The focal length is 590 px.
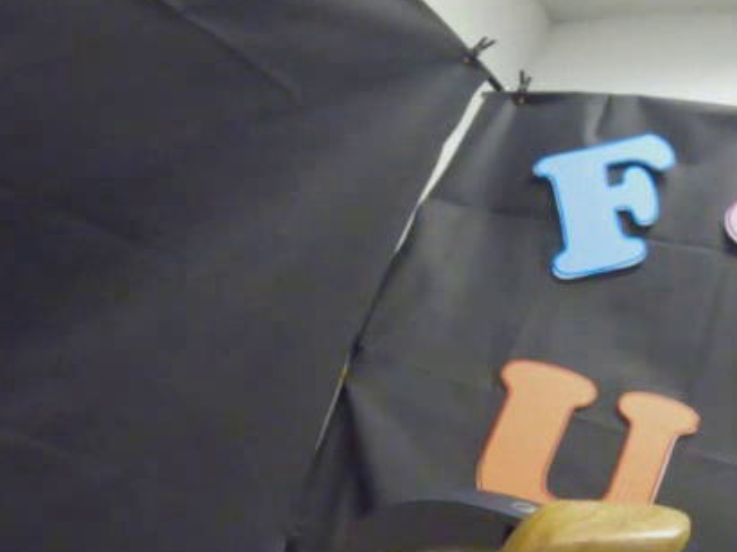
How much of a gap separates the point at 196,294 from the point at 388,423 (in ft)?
1.440

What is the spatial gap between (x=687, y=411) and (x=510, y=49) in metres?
1.871

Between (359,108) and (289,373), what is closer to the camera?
(289,373)

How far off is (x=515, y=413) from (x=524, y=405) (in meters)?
0.018

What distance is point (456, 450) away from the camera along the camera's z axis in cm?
80.9

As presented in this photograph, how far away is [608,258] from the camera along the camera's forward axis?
0.900 meters

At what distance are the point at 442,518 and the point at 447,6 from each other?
2060 mm

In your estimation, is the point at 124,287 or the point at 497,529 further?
the point at 124,287

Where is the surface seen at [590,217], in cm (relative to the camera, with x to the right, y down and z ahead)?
(37.8, -12.7, 95.4)

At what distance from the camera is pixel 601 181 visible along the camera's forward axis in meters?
0.988

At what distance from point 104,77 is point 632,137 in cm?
101.2

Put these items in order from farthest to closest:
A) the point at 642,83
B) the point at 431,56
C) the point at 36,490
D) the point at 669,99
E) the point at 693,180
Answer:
the point at 642,83, the point at 431,56, the point at 669,99, the point at 693,180, the point at 36,490

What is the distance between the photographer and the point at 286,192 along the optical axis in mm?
1093

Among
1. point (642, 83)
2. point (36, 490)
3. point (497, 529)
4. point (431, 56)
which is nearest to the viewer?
point (497, 529)

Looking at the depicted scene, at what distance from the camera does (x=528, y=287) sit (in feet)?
3.057

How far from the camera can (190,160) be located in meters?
1.046

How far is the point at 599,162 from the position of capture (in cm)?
101.3

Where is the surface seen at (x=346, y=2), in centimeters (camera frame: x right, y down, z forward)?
(-8.5, -67.5, 111.6)

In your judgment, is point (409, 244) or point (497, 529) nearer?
point (497, 529)

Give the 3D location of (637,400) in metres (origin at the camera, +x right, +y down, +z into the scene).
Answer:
(0.389, 0.197, 0.751)

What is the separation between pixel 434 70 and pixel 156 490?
44.96 inches

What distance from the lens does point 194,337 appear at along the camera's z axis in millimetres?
994

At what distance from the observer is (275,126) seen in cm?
112.5
